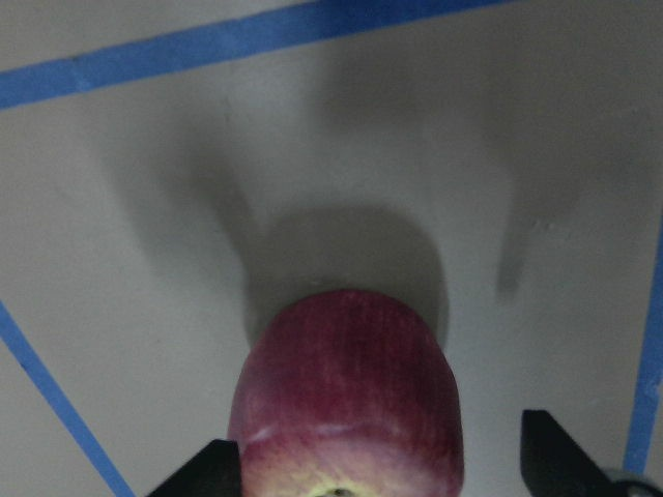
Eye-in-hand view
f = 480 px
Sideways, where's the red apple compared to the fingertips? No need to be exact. I'd say 1 cm to the left.
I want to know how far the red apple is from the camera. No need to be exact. Looks like 13 cm.
